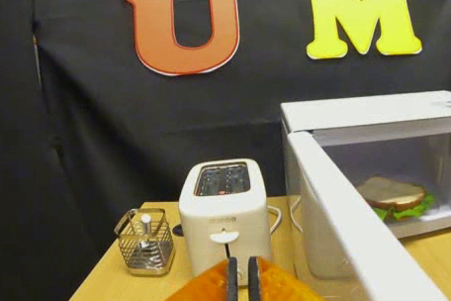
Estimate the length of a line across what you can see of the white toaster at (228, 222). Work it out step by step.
Actual size ≈ 11.0 cm
Edge pixels: (182, 227), (268, 219)
Size in pixels = √((268 - 182)² + (227 - 219)²) = 86 px
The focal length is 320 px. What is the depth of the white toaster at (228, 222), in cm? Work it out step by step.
Depth = focal length × actual size / size in pixels = 320 × 11.0 / 86 = 40.9 cm
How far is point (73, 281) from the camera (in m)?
0.69
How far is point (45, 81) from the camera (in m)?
0.69
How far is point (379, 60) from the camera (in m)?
0.81
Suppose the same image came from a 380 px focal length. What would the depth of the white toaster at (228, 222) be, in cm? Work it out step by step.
Depth = focal length × actual size / size in pixels = 380 × 11.0 / 86 = 48.6 cm
